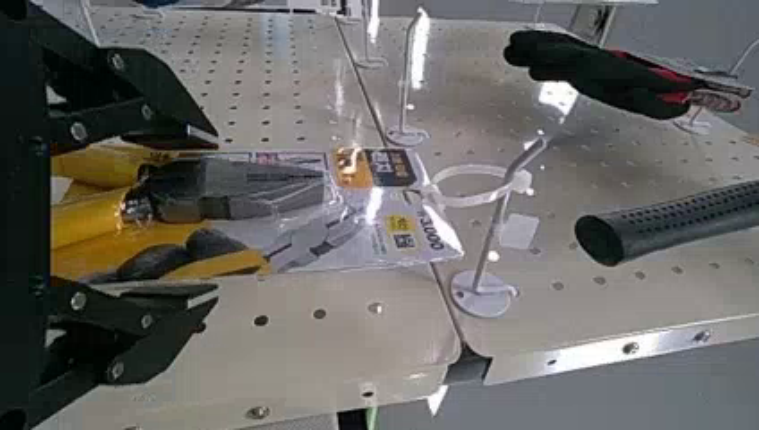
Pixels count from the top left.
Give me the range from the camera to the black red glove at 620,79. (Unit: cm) 29.9 cm.
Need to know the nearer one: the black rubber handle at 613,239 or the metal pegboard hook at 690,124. The black rubber handle.
